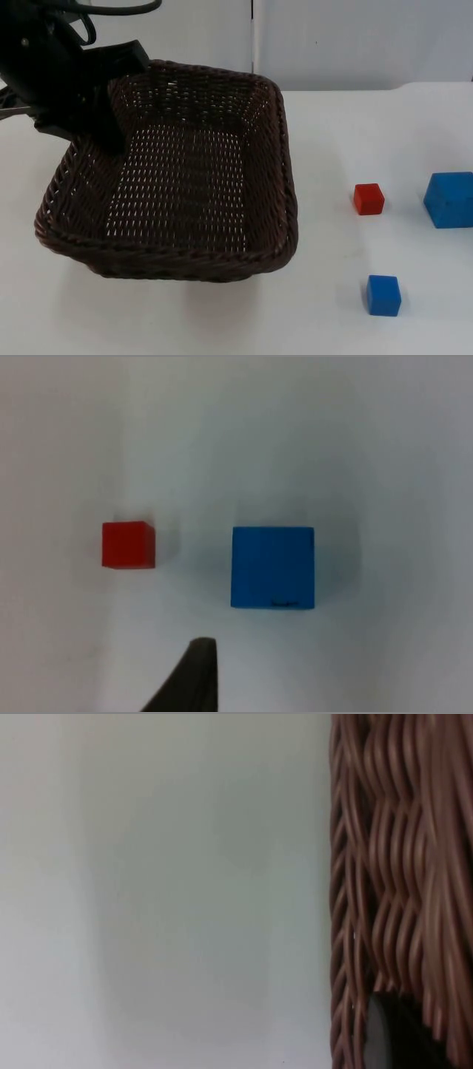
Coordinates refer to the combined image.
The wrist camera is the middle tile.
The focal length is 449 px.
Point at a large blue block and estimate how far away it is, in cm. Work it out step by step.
Pixel: (273, 568)
Edges: (231, 568), (314, 568)
Size in pixels = 314 - 231 = 83 px
True size ≈ 4.9 cm
Distance = focal length · true size / size in pixels = 449 · 4.9 / 83 = 26.5 cm
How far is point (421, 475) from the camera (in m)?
0.32
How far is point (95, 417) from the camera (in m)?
0.35
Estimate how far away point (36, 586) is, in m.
0.33
